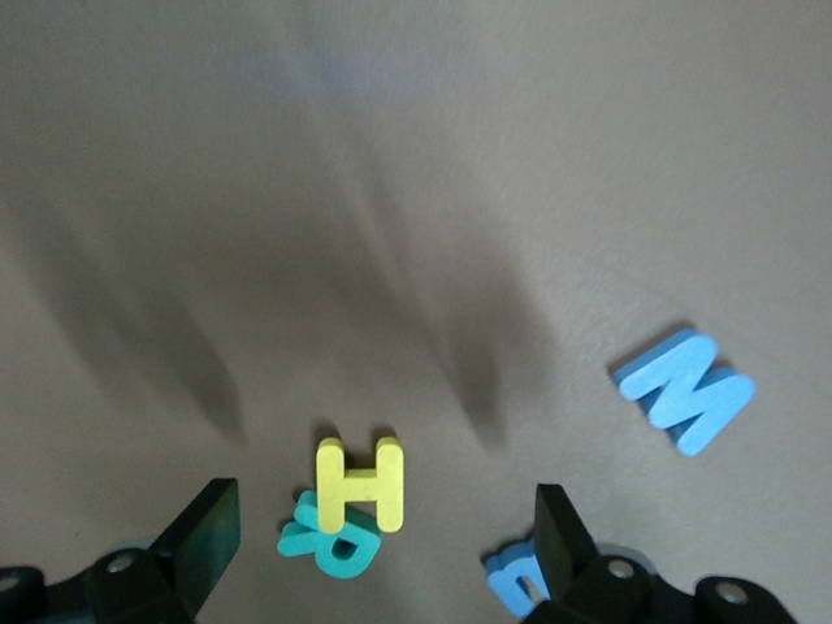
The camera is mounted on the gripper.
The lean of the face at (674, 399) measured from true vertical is 89°.
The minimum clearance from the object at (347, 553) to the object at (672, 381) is 99 mm.
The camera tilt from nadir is 16°.
